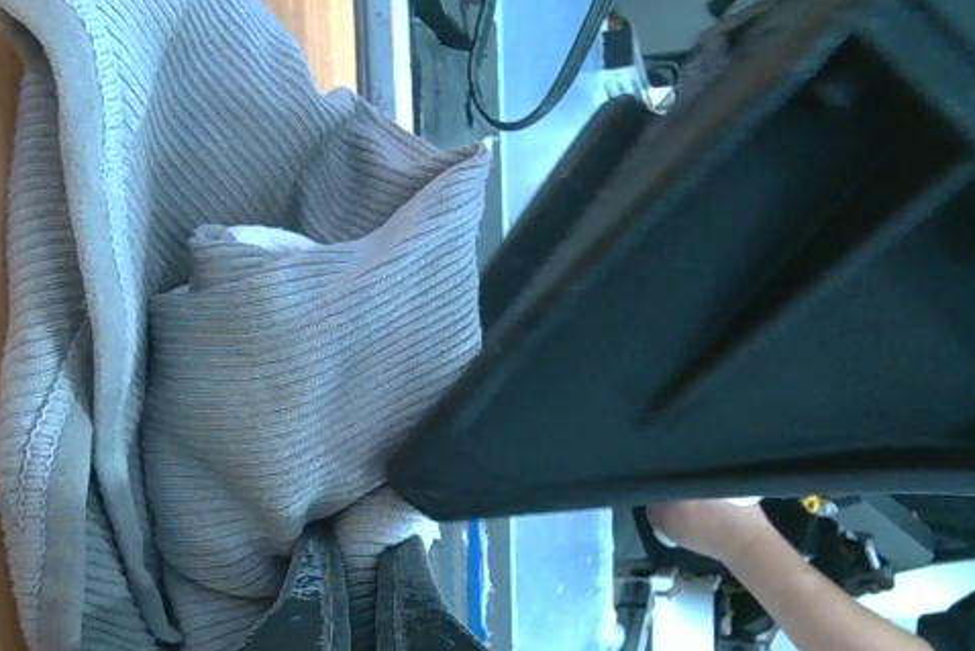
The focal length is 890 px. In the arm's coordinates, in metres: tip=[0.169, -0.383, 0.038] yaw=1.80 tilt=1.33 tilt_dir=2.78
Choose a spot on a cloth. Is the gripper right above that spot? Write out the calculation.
Cloth: at (245, 225)
Spot straight below the gripper: (205, 543)
Gap right in the picture ≈ -0.028 m (measured parallel to the ground, though from here the point appears right of the landing spot)
Gap up in the picture ≈ 0.049 m
Picture right, in the arm's axes = (cos(yaw), sin(yaw)) = (cos(1.80), sin(1.80)) = (-0.227, 0.974)
Picture up, in the arm's axes = (-sin(yaw), cos(yaw)) = (-0.974, -0.227)
Move = gap right × picture right + gap up × picture up = -0.028 × (-0.227, 0.974) + 0.049 × (-0.974, -0.227) = (-0.041, -0.038) m
New position = tip + move = (0.169, -0.383) + (-0.041, -0.038) = (0.128, -0.421) m
Length of the move = √((-0.041)² + (-0.038)²) = 0.056 m
Lined up (within 0.02 m)? 0.056 ≥ 0.02, so no
